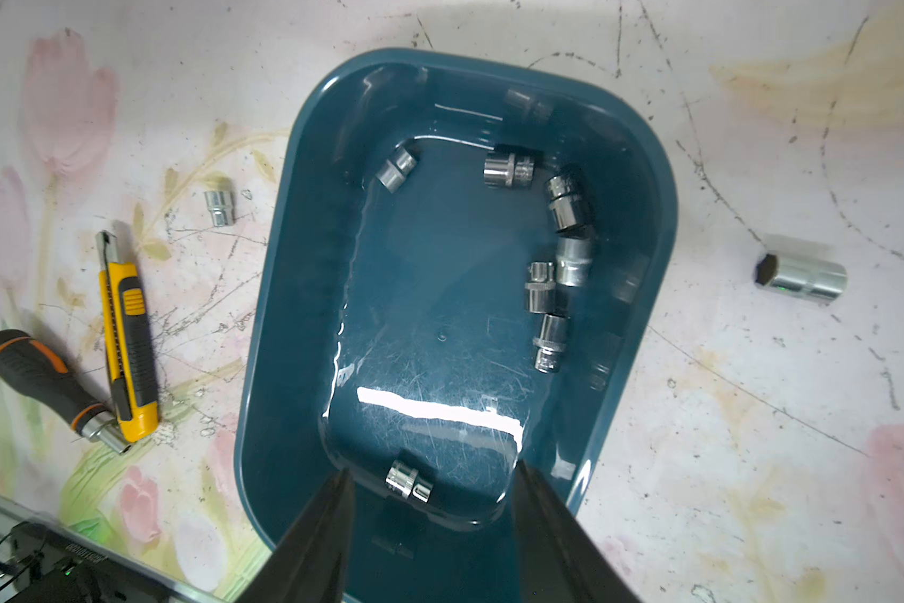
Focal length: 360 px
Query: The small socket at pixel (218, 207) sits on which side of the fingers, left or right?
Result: left
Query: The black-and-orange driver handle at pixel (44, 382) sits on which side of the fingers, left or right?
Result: left
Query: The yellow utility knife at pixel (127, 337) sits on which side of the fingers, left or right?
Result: left
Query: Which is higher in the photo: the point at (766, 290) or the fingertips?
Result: the point at (766, 290)
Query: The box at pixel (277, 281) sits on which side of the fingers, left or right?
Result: left
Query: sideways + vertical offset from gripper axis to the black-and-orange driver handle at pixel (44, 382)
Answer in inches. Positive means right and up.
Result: [-12.9, -4.5]
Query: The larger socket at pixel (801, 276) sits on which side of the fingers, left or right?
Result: right
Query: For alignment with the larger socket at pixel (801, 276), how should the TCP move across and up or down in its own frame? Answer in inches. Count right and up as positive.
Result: [6.4, 0.8]
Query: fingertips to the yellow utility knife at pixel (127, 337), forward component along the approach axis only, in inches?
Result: 6.7
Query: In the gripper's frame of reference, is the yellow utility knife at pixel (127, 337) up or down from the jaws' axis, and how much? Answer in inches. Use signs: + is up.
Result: -2.8
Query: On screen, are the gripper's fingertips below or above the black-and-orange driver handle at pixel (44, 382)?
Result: below
